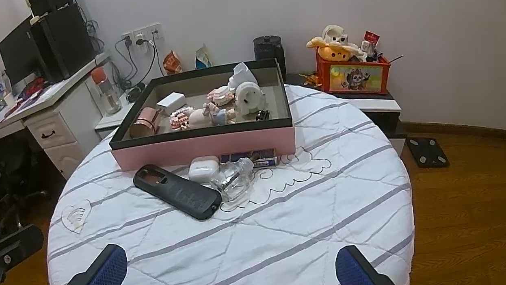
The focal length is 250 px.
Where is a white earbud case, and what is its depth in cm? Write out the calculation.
Position in the image: (202, 168)
Edges: (188, 169), (219, 169)
Size in pixels = 219 - 188 = 31 px
Real size ~ 4.2 cm
Depth = focal length * real size / size in pixels = 250 * 4.2 / 31 = 33.9 cm
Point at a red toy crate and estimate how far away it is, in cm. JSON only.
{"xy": [354, 77], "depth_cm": 94.3}
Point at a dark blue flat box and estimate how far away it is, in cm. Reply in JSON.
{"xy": [248, 158], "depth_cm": 34.4}
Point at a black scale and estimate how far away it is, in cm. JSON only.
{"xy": [427, 152], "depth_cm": 116.4}
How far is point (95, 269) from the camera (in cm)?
8.3
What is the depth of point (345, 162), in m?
0.318
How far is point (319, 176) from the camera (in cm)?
31.2
